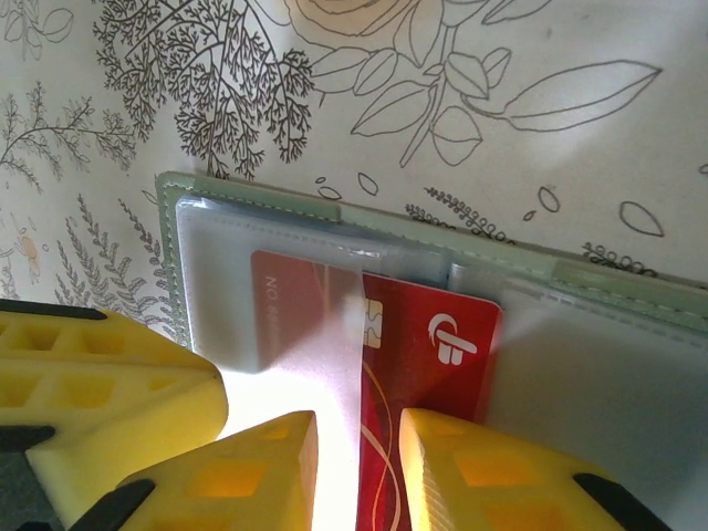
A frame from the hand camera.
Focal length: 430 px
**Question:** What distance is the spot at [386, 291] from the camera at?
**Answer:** 8.8 cm.

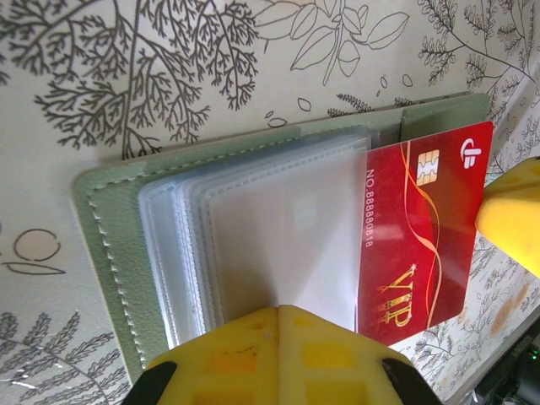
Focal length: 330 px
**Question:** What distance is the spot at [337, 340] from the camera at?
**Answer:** 7.1 cm.

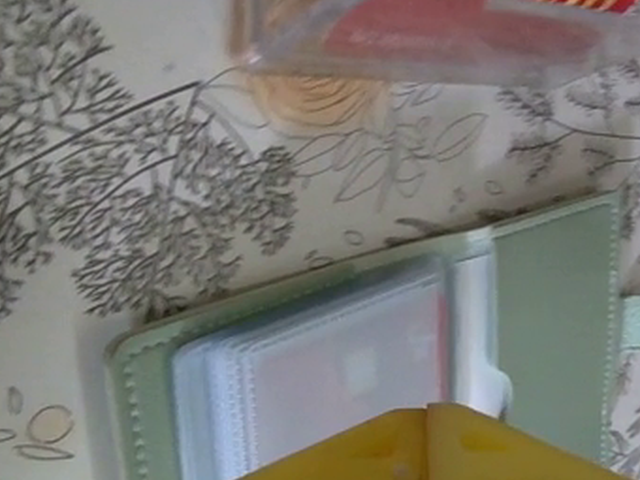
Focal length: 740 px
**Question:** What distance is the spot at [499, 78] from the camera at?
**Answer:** 18.3 cm.

